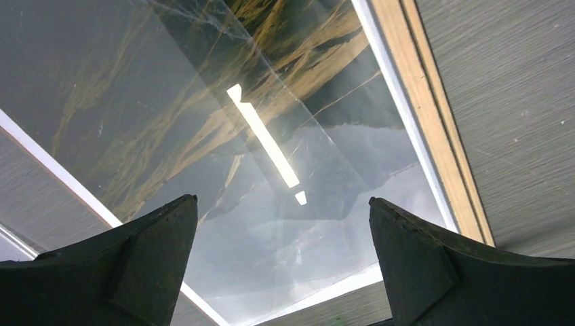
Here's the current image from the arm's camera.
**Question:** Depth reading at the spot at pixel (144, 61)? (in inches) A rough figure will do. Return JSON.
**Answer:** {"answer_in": 8}

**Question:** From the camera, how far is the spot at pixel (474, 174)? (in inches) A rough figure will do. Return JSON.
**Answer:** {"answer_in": 10}

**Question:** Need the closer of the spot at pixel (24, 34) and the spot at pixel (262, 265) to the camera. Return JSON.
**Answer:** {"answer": "spot at pixel (24, 34)"}

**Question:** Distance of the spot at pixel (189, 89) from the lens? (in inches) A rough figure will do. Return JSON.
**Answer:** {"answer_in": 9}

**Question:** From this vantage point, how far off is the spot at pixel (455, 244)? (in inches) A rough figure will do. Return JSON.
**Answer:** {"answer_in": 3}

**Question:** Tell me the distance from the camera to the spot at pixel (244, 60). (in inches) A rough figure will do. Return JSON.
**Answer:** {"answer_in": 8}

